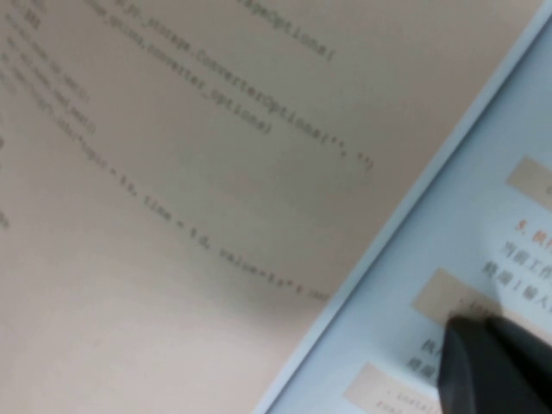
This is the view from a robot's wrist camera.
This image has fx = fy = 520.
(1) Looking at this photo, what's the depth of pixel (439, 384)? Measure in mm.
Solution: 121 mm
(2) Need the farther of pixel (458, 354) and pixel (394, 393) from the camera.
Solution: pixel (394, 393)
(3) How far is pixel (488, 331) from where the picture was taken? Measure in mm.
Solution: 108 mm
(4) Estimate how far pixel (488, 118) lies from pixel (439, 384) in the physical scene. Measure in mm.
Solution: 61 mm
